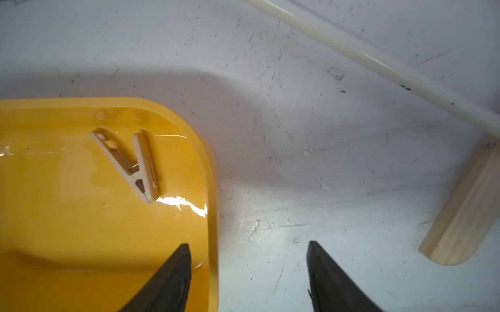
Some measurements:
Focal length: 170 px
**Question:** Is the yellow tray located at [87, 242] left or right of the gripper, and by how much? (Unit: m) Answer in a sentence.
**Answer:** Measured left/right from the fingertips, the yellow tray located at [87, 242] sits 0.160 metres to the left.

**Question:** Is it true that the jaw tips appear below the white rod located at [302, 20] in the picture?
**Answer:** Yes.

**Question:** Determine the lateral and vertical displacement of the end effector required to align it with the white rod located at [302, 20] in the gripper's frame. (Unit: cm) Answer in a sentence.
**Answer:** Aligning the claw with the white rod located at [302, 20] in the end effector's frame takes 4.8 centimetres to the right and 11.6 centimetres up.

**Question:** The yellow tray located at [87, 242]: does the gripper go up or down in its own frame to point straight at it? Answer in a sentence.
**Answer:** In the gripper frame, pointing straight at the yellow tray located at [87, 242] requires the gripper to move down.

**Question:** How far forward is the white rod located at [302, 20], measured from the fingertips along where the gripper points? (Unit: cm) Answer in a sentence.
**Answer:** The white rod located at [302, 20] lies ahead of the gripper tips, along the gripper axis, by 12.3 centimetres.

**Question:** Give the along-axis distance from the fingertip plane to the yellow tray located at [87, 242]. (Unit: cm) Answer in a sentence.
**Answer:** In the pointing direction, the distance still to close between the jaws and the yellow tray located at [87, 242] is 5.4 centimetres.

